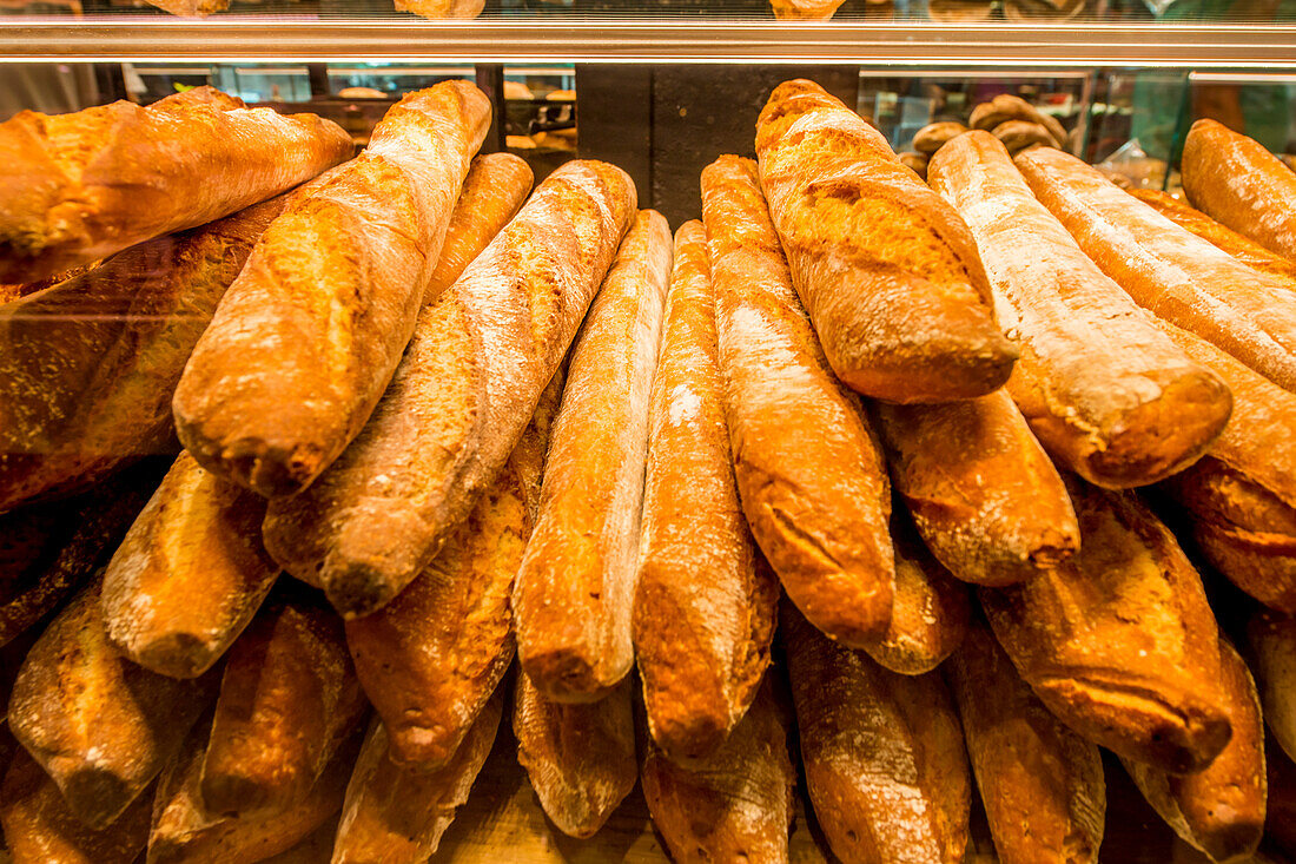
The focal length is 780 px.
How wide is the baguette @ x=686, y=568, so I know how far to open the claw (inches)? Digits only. 2.5
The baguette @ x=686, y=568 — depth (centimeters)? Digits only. 46.0
